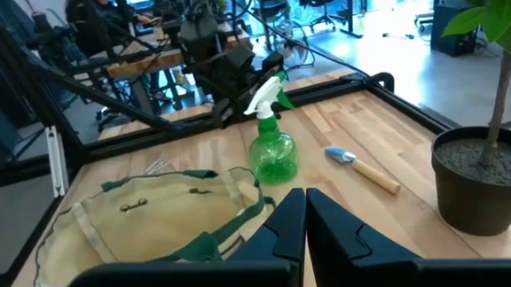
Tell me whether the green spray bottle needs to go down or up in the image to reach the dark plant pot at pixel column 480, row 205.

down

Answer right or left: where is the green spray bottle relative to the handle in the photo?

left

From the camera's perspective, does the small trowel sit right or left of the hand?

right

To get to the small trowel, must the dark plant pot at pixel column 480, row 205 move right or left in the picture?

left

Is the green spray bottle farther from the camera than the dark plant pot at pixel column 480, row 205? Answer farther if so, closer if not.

farther

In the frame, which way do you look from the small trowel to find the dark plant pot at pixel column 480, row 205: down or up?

down

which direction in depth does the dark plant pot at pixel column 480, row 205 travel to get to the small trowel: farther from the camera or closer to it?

farther

